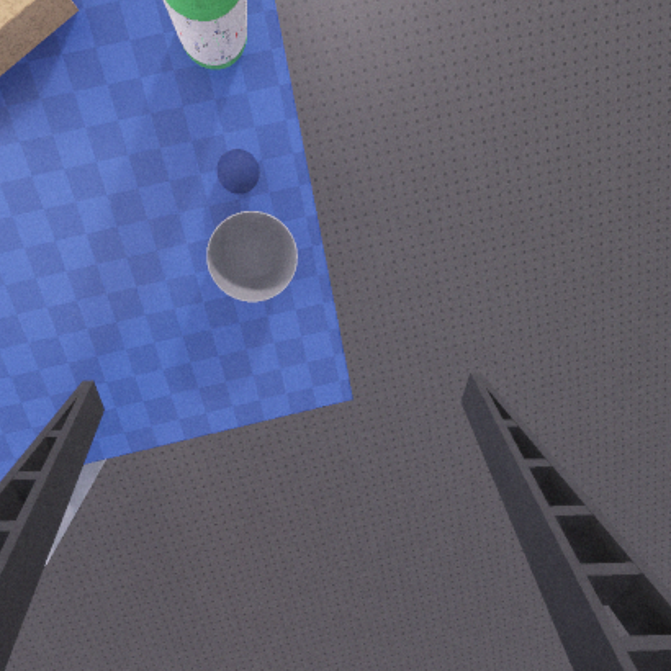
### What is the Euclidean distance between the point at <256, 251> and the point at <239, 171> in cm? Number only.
9.0

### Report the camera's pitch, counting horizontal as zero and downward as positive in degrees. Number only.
70

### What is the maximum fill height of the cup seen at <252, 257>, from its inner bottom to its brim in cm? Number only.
6.7

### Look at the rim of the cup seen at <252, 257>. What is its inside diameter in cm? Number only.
8.3

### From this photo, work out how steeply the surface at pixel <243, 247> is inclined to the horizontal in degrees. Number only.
0

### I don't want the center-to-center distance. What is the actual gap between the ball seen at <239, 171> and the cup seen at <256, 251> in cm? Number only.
2.0

